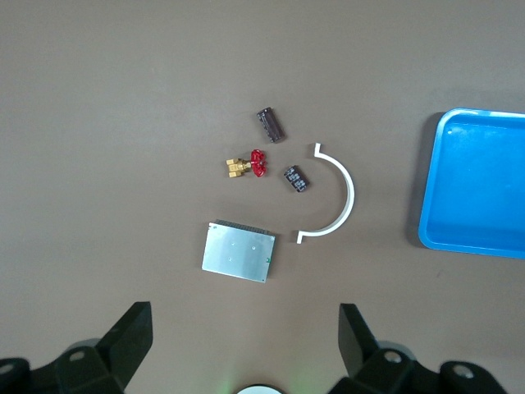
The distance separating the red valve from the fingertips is 44.7 cm.
